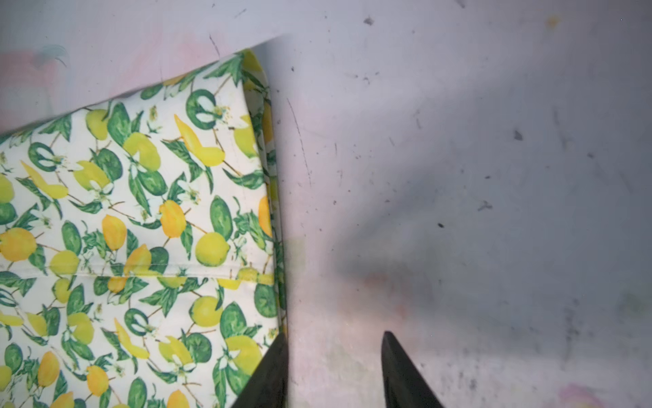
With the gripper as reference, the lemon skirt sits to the left.
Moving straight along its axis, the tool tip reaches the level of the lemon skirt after 66 millimeters.
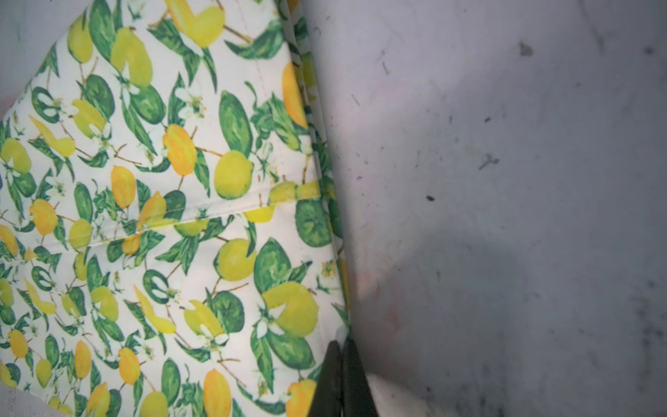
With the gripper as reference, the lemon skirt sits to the left.
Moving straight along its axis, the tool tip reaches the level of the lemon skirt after 43 millimeters.
